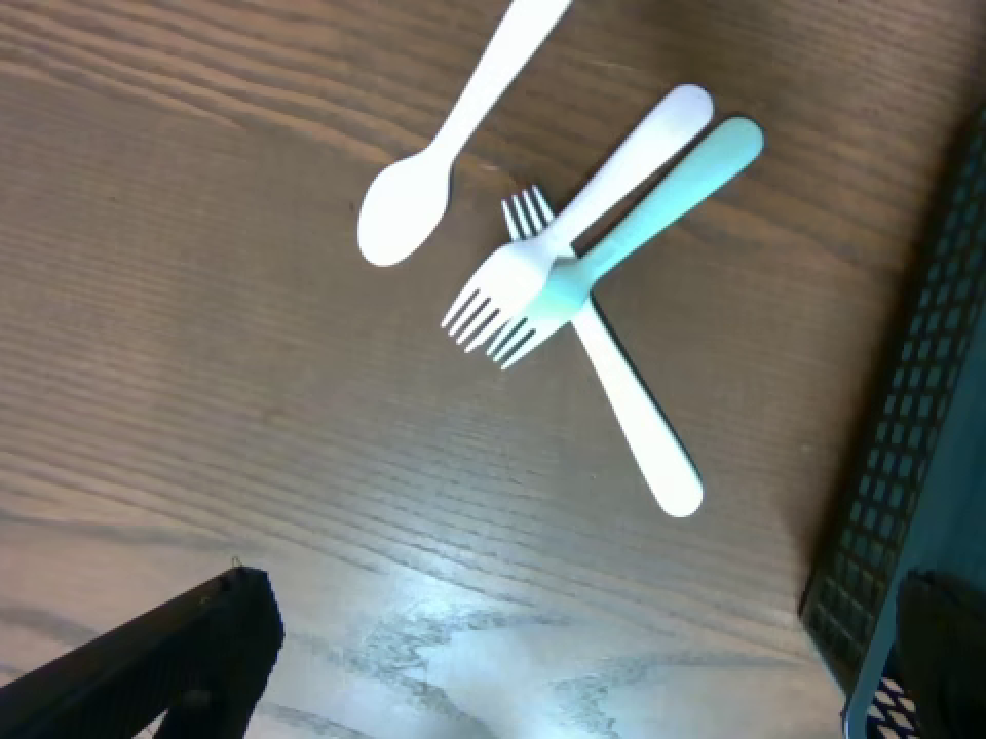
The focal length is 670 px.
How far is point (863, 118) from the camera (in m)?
0.31
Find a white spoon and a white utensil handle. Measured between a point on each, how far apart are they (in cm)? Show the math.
White spoon: at (403, 206), depth ≈ 29.5 cm
White utensil handle: at (660, 452), depth ≈ 30.5 cm
Gap in the image plane ≈ 15.9 cm
Depth gap = 30.5 - 29.5 = 1.0 cm
Straight-line distance = √(gap in the image plane² + depth gap²) = √(15.9² + 1.0²) = 15.9 cm
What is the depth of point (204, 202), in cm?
29.3
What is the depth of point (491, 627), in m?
0.30
